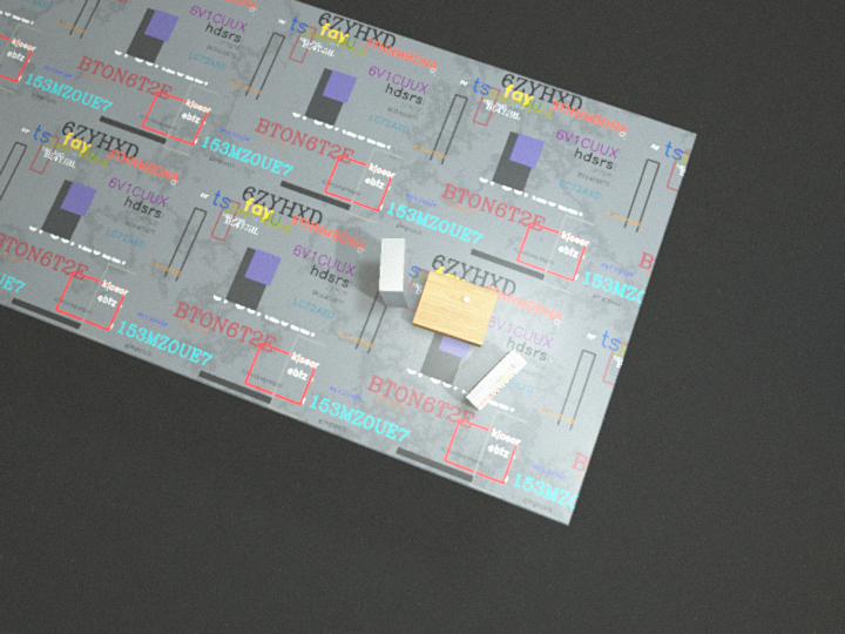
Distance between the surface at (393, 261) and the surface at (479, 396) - 186mm
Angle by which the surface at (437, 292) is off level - 0 degrees
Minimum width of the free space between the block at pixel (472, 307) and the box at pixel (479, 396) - 29mm
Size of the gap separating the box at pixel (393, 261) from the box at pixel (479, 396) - 131mm
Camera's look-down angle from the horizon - 82 degrees
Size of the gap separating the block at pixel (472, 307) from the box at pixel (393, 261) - 15mm
